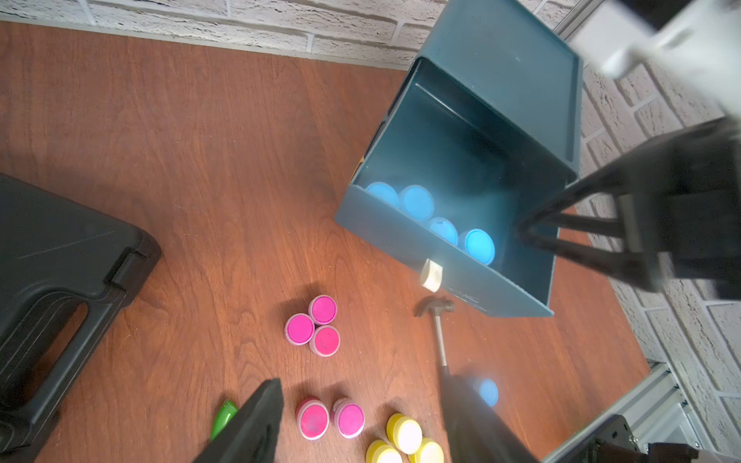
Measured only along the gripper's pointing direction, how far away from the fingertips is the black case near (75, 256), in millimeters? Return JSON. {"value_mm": 135}
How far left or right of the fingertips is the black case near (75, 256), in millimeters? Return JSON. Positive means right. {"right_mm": -255}
